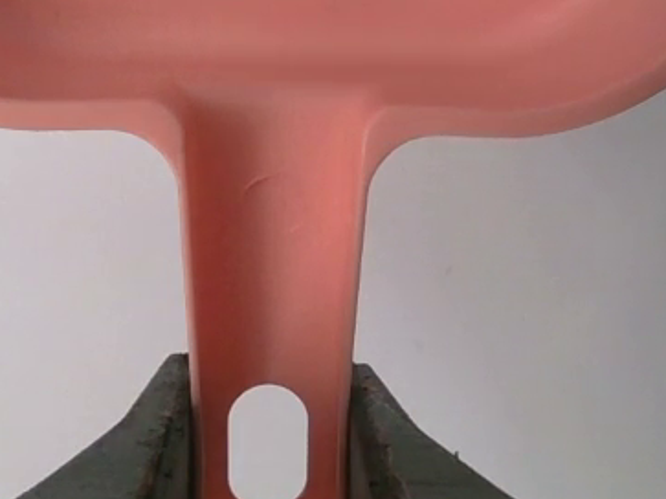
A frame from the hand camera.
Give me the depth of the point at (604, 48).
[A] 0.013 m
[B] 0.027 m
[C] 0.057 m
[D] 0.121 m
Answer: [D]
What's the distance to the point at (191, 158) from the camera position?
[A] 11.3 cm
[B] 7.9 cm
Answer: [A]
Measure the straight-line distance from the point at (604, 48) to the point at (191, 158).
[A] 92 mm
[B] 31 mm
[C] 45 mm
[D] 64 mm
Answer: [D]
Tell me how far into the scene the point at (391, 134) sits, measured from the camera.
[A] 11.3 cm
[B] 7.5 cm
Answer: [A]
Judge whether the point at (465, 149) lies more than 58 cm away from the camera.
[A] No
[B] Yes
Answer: [A]
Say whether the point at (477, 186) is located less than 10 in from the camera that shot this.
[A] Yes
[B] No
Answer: [B]
